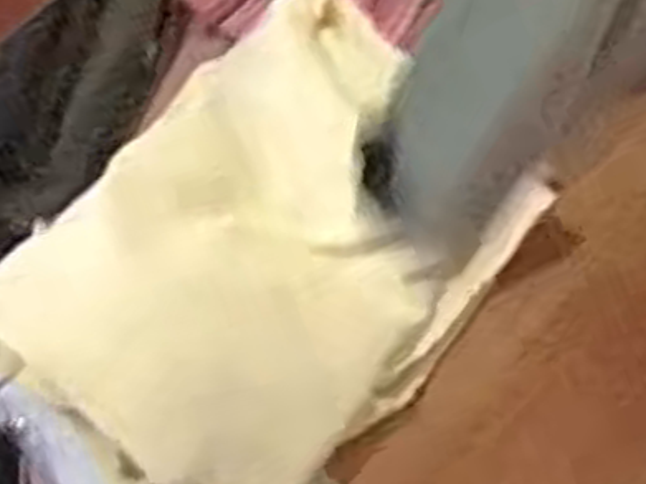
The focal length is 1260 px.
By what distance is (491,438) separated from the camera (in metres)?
0.624

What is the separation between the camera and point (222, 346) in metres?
0.614

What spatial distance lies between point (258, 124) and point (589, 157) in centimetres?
17.6

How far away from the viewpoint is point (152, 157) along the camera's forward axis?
654 millimetres

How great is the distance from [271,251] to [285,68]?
0.324 feet

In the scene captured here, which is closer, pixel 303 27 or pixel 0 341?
pixel 0 341

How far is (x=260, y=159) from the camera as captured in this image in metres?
0.658

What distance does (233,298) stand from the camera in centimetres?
62.8

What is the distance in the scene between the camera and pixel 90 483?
0.590 m

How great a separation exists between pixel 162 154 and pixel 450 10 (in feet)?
1.054

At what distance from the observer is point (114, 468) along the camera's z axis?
1.942 feet

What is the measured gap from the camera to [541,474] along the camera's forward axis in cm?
61.4

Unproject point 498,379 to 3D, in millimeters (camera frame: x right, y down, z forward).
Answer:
(89, 70, 636)

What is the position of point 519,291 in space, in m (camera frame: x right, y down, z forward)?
(0.102, 0.026, 0.652)

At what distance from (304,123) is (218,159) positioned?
0.158ft

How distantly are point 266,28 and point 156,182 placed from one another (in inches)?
3.94

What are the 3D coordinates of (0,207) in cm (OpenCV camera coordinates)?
(-16.7, -1.8, 67.0)

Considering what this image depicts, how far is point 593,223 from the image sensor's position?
666 mm

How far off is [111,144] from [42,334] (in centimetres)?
12.1

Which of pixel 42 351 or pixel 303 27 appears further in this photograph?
pixel 303 27

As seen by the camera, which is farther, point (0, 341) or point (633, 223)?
point (633, 223)
